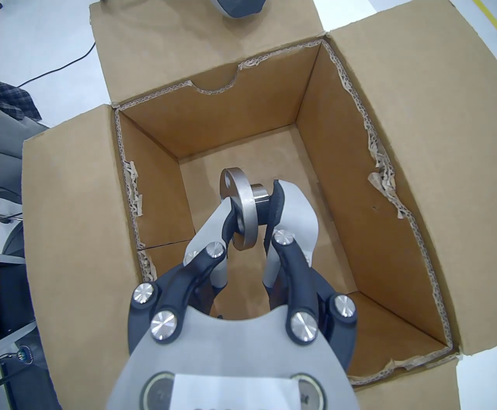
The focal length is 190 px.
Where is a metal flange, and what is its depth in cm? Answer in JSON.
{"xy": [242, 211], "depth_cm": 11.1}
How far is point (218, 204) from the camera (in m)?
0.32
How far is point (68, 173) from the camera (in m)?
0.17
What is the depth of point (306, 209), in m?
0.10
